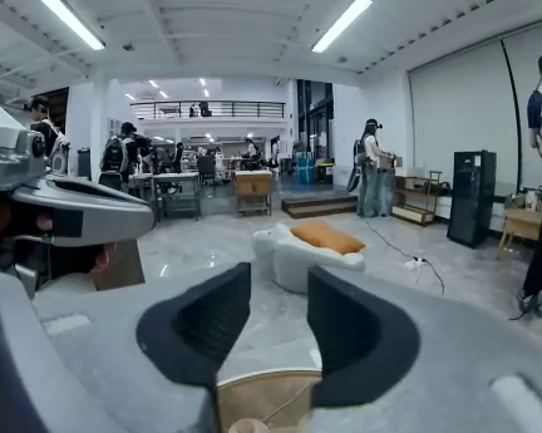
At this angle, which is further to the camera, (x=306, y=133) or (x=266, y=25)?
(x=306, y=133)

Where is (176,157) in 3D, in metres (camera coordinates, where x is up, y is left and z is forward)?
(1.300, 2.246, 3.981)

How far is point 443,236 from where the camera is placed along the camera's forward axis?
1921mm

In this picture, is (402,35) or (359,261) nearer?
(359,261)

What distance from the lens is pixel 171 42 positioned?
182.2 centimetres

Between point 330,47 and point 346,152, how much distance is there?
2.681 meters

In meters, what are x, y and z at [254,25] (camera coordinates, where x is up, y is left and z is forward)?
(2.621, 0.267, 1.762)

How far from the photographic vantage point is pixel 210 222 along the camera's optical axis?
10.323 ft

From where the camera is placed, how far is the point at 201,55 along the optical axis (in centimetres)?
244.6

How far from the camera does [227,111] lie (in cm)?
522.3

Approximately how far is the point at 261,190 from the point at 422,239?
100.34 inches

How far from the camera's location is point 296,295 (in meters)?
1.409

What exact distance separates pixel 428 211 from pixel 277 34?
3.627m

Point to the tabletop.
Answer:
(256, 402)

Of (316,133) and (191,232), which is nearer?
(191,232)

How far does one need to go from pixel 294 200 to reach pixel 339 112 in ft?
9.870

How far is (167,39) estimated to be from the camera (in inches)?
66.23

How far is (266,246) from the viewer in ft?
4.689
